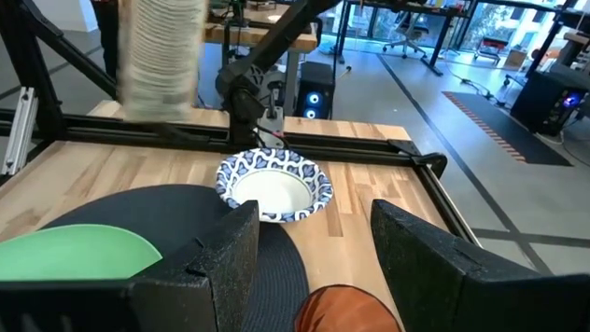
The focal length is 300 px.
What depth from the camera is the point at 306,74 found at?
2131 mm

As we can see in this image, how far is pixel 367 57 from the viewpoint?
4.515m

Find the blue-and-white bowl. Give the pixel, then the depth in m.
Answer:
(273, 188), 0.535 m

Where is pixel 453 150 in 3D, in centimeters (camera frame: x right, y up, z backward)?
(129.4, 12.7, -249.1)

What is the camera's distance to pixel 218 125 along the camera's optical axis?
70.5cm

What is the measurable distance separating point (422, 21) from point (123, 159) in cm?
502.4

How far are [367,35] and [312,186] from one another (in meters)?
4.804

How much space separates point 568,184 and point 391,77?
7.127ft

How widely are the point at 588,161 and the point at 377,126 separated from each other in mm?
2921

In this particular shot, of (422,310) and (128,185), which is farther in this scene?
(128,185)

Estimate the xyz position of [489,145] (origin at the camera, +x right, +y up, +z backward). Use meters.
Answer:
(1.682, 0.174, -2.625)

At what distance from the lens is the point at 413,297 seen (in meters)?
0.079

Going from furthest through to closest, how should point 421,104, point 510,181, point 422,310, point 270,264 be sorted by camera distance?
point 421,104 → point 510,181 → point 270,264 → point 422,310

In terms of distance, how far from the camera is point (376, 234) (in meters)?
0.100

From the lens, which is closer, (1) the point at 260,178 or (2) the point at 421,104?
(1) the point at 260,178

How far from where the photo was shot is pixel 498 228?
1780 millimetres

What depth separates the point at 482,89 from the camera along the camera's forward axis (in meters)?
3.799

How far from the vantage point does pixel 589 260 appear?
1.661m
